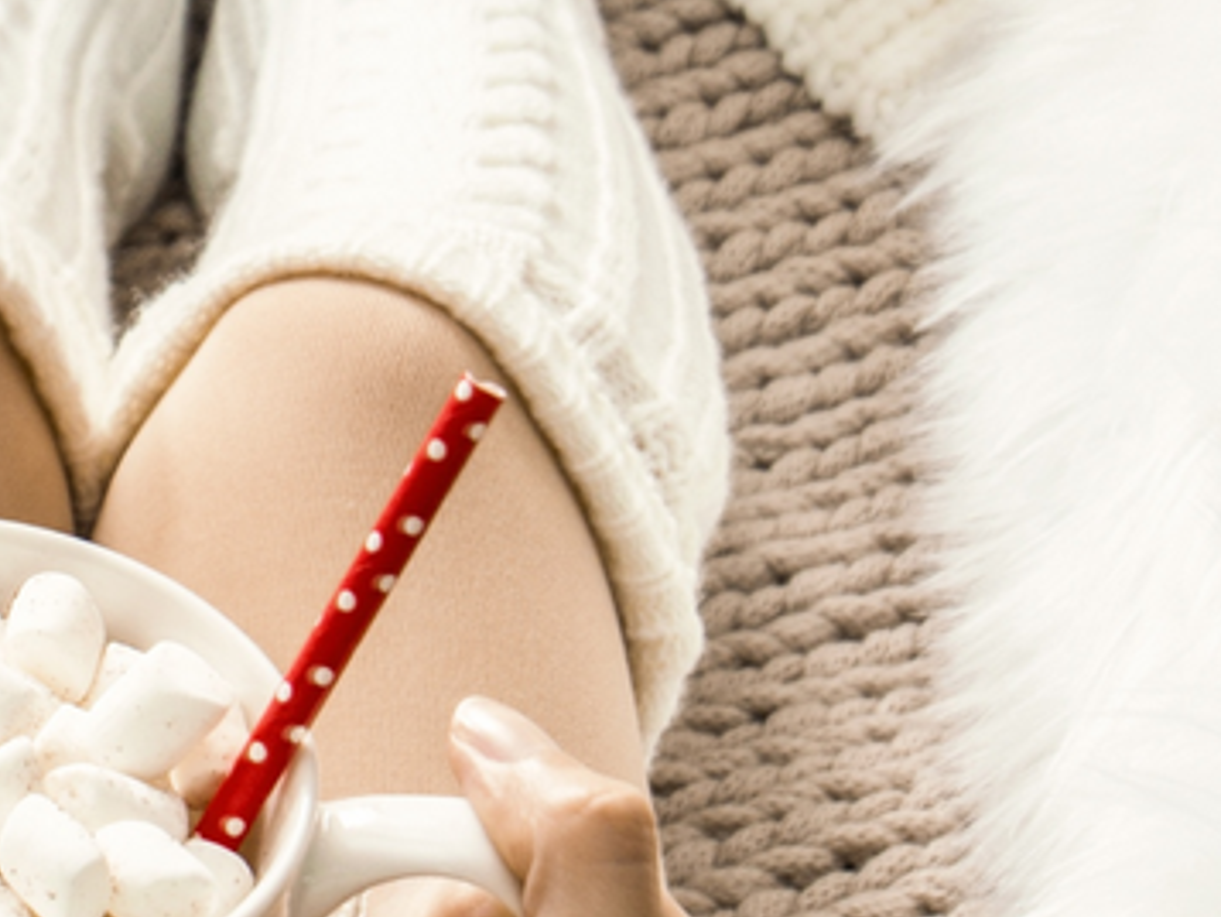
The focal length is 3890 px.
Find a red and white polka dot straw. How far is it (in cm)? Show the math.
Position in the image: (350, 614)
Opposite edges: (217, 840), (483, 384)
Size in the image = sqrt((483 - 217)^2 + (840 - 384)^2) = 528 px
Actual size: about 6.4 cm
Depth = focal length * actual size / size in the image = 3890 * 6.4 / 528 = 47.2 cm
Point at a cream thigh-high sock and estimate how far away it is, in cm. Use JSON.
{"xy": [456, 29], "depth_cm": 78.0}
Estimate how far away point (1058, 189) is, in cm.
74.6
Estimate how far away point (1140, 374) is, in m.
0.691
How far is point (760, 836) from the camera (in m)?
0.709
